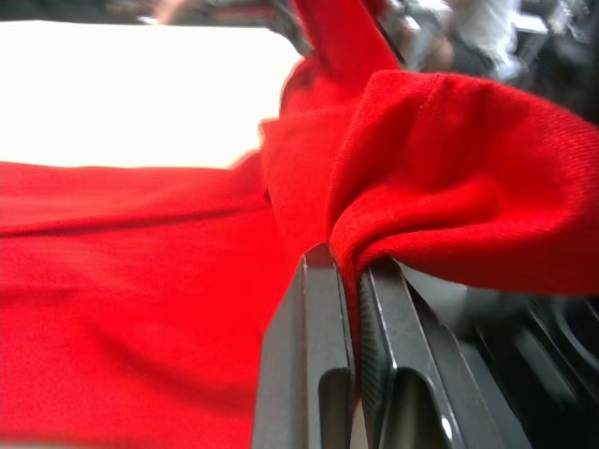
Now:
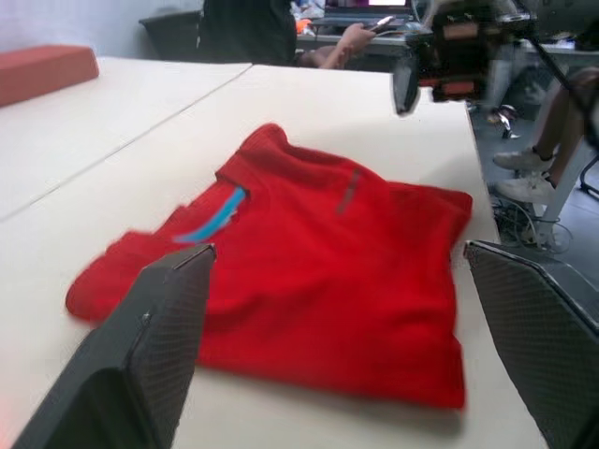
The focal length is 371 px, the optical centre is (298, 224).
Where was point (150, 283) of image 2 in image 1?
on the gripper
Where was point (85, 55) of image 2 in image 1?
out of view
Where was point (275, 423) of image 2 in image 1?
out of view
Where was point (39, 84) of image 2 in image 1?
out of view
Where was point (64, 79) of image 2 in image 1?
out of view
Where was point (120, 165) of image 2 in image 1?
out of view
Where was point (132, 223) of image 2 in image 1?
out of view
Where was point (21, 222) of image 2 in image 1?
out of view
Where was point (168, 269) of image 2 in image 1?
on the gripper
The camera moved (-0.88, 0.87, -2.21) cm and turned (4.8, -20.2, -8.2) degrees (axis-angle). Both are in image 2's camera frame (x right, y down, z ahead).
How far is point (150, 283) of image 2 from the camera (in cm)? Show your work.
Same point in image 1: it moves with the camera, so can't triangulate
Estimated depth ≈ 7.2 cm
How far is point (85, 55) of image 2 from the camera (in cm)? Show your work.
Same point in image 1: out of view, so can't triangulate
Estimated depth ≈ 63.7 cm
